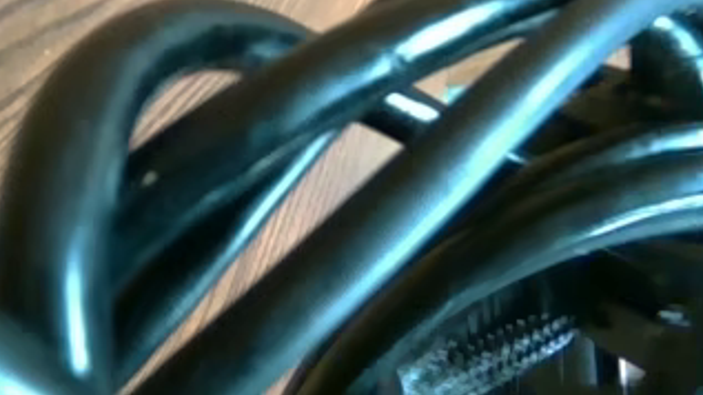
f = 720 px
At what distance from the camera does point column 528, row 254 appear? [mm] approx. 80 millimetres
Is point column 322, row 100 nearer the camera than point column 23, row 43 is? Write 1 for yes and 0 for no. 1
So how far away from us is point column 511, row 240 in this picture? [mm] approx. 79 millimetres
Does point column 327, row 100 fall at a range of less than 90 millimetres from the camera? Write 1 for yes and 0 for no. 1
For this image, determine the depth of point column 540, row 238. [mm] approx. 80 millimetres
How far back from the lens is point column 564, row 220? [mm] approx. 81 millimetres
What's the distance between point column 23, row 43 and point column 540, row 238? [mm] approx. 157 millimetres
